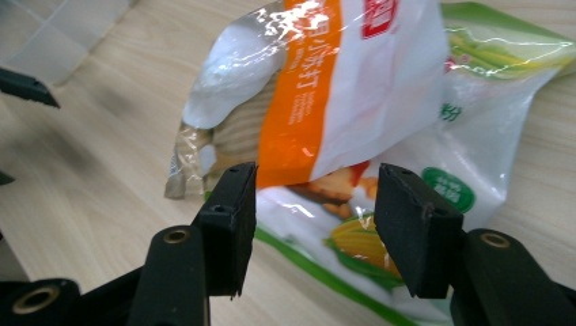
Input: Which is farther out, the surface at x=383, y=213 or the surface at x=561, y=273?
Output: the surface at x=561, y=273
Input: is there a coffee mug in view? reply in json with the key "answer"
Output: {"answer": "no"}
Input: In this picture, how far from the camera is the orange-and-white bag at x=340, y=87? I need it in millimetres.
Output: 155 millimetres
Input: Depth-wise, the surface at x=147, y=196 or the surface at x=258, y=55: which comes first?
Output: the surface at x=258, y=55
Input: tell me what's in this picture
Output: a black gripper is reaching over a couple of colorful plastic food packages lying on a light wood-look surface.
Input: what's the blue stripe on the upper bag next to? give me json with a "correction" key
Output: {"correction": "the stripe on the upper bag is orange, not blue, and it's next to a white area"}
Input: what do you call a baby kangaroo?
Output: a joey
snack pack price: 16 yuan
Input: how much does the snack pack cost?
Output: the snack pack costs 16 yuan.
